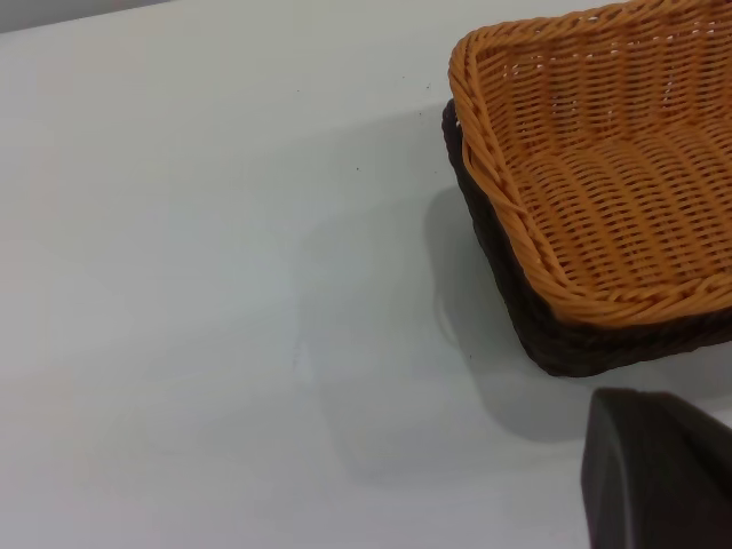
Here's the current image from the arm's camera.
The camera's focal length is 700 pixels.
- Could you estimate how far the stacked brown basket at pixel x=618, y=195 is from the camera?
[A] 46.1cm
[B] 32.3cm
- A
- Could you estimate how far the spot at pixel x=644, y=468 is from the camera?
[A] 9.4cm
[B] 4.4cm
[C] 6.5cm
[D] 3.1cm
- A
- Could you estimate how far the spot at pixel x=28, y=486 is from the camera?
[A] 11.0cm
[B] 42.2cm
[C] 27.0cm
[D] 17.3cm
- B
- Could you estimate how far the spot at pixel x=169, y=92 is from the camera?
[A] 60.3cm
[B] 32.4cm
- A
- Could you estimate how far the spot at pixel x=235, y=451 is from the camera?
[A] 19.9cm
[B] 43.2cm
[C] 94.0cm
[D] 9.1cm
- B
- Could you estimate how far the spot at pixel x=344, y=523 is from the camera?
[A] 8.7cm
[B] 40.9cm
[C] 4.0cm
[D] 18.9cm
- B
